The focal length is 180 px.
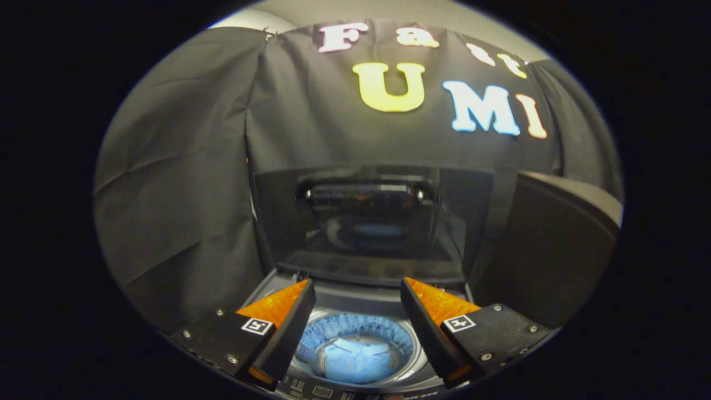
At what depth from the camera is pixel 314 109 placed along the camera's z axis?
63.2 cm

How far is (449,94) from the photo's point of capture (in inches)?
23.20

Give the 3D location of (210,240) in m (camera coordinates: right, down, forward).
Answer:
(-0.532, 0.133, 0.469)

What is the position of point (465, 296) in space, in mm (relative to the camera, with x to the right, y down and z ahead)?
(166, 164, 222)

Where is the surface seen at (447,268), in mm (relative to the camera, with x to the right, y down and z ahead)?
(136, 110, 247)

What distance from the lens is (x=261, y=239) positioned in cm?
67.8

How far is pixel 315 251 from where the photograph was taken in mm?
287

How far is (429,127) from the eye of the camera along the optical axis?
0.658 m

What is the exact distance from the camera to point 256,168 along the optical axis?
0.627m

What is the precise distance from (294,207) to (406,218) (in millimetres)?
163

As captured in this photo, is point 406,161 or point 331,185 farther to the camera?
point 406,161

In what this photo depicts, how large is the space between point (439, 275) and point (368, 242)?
0.133 meters

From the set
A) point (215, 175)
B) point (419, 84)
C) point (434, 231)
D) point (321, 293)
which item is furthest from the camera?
point (419, 84)

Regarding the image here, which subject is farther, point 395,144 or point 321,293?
point 395,144

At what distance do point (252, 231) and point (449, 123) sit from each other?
0.970 m

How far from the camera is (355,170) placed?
0.230m

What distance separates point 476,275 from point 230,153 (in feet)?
4.619

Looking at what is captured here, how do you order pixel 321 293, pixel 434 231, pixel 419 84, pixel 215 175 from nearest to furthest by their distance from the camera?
pixel 434 231, pixel 321 293, pixel 215 175, pixel 419 84

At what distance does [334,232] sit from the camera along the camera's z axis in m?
0.266

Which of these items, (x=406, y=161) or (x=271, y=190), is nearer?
(x=271, y=190)

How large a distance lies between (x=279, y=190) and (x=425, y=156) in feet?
2.060

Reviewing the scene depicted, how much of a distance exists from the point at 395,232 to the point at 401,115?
2.089ft

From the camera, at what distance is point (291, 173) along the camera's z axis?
0.244m
